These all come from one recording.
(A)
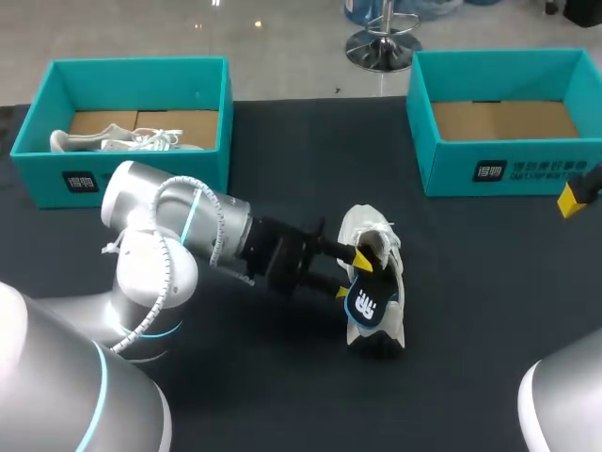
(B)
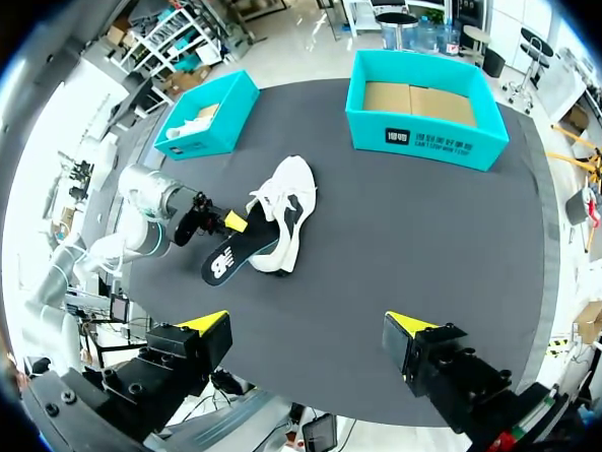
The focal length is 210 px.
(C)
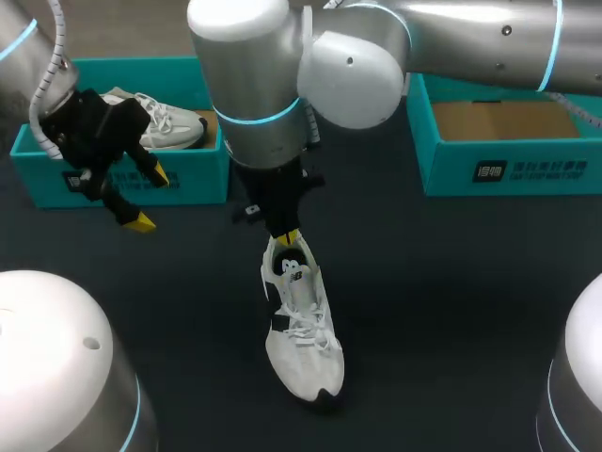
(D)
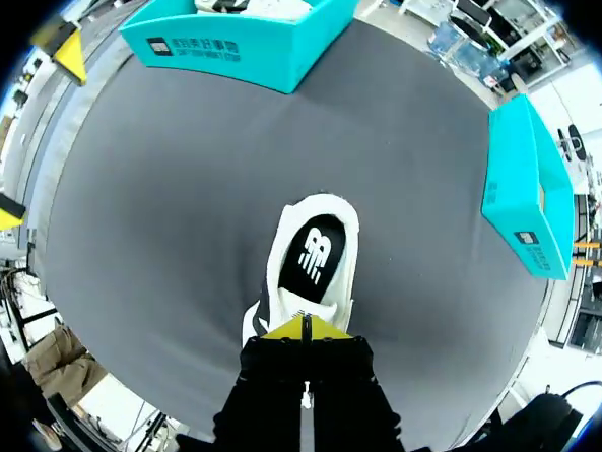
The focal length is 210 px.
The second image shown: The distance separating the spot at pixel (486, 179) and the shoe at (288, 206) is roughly 20 inches.
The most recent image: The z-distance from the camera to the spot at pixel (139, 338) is 10 inches.
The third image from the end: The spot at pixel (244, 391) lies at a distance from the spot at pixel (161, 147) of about 48 inches.
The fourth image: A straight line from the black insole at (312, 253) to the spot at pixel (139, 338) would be 13 inches long.
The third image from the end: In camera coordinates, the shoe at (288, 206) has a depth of 18 inches.
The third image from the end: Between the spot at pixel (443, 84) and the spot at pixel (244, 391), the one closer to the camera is the spot at pixel (443, 84).
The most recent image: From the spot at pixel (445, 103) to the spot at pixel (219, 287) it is 21 inches.
